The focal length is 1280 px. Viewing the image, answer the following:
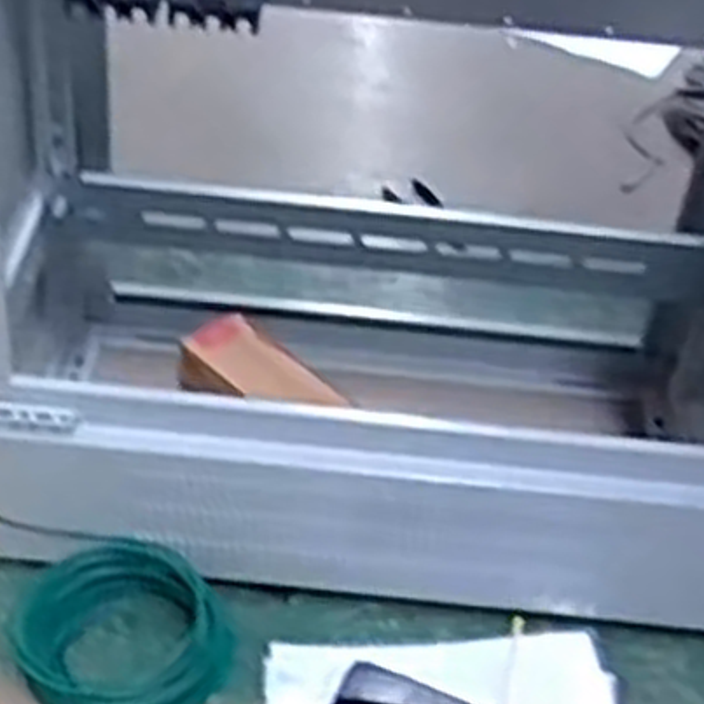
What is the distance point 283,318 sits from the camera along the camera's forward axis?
1471 mm

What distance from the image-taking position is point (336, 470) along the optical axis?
108.8cm

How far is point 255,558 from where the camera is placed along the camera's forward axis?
3.777 feet

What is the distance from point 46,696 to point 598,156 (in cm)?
115.3

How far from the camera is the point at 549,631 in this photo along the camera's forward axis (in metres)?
1.176

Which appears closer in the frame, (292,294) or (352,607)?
(352,607)

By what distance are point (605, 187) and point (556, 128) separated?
0.366ft

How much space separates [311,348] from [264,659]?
454 mm

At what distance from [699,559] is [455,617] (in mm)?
223

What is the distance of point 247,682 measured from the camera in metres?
1.109

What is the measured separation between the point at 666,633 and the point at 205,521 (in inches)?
17.25

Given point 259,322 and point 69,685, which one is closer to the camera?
point 69,685

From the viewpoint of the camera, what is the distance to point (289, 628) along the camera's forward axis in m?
1.154

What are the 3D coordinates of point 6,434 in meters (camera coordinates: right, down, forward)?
(-0.290, 0.069, 1.061)

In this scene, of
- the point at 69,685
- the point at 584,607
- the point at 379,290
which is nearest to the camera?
the point at 69,685

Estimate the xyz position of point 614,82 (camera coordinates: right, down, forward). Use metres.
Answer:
(0.397, -0.408, 1.984)

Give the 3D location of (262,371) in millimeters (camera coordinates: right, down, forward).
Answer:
(-92, 20, 1314)

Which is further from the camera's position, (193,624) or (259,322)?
(259,322)

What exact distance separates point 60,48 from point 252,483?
1.372 ft

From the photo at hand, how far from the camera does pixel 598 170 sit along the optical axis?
6.059 ft

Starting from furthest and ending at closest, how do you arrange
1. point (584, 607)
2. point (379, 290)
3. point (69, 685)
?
point (379, 290) → point (584, 607) → point (69, 685)

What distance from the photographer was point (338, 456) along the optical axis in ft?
3.561

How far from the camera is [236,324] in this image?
1.338m
